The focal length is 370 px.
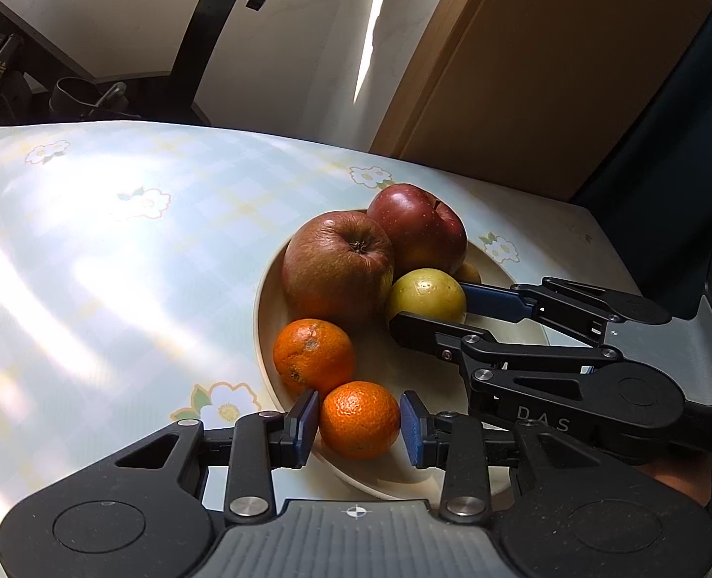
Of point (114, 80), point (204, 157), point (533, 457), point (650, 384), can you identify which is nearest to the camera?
point (533, 457)

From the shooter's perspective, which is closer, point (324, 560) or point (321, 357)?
point (324, 560)

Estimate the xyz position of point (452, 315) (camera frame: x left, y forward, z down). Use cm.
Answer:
(-5.2, 19.5, 1.4)

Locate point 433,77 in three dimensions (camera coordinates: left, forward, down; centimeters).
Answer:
(-7.9, 32.8, -21.9)

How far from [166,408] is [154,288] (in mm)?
73

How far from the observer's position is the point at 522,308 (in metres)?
0.194

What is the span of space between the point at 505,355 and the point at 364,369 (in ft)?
0.285

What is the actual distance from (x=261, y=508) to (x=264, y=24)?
0.960 meters

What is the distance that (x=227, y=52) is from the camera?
73.9cm

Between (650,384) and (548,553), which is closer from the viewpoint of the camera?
(548,553)

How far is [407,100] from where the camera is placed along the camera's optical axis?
37.1cm

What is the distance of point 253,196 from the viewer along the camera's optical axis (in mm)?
264

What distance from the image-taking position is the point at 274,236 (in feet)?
0.812

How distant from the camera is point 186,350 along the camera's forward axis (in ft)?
0.591

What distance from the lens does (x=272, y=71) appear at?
818 millimetres

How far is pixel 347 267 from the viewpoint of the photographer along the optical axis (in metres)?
0.173

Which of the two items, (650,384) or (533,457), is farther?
(650,384)

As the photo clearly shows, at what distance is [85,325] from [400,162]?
0.322 meters

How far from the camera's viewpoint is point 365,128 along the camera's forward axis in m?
0.502

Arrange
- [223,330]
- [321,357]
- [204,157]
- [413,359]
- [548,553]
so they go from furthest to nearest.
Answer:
1. [204,157]
2. [413,359]
3. [223,330]
4. [321,357]
5. [548,553]

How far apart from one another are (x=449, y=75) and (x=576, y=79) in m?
0.166

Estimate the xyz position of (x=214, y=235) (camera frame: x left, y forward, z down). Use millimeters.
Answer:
(94, 231, -36)

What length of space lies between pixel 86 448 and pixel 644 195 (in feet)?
2.269
